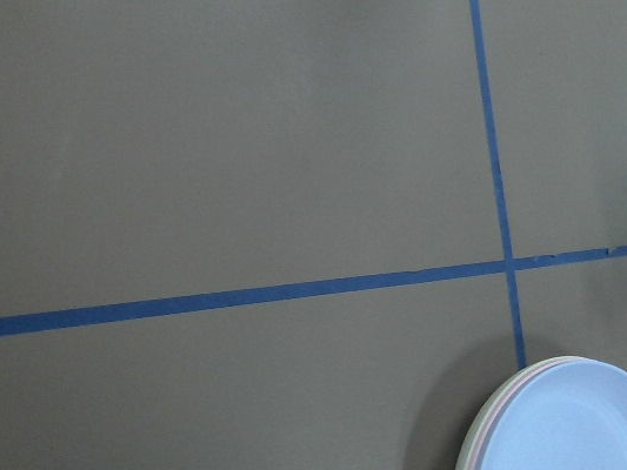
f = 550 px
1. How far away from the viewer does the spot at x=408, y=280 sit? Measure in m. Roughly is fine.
0.41 metres
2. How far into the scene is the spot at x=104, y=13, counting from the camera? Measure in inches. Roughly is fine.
13 inches
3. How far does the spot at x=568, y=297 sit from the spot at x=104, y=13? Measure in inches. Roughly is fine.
17 inches
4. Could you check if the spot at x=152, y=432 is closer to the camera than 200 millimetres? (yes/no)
no
